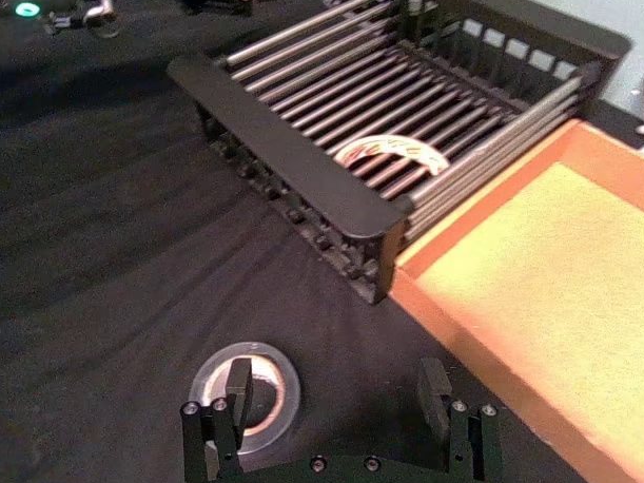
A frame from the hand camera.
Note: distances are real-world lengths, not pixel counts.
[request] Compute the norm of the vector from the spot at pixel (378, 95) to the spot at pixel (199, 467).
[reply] That's roughly 344 mm.
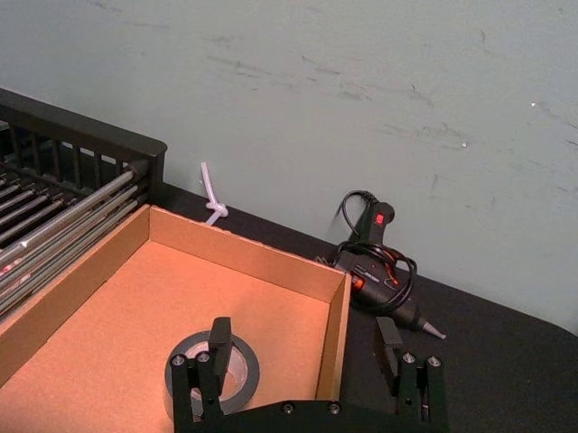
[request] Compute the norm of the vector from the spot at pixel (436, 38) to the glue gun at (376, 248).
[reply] That's roughly 191 mm.
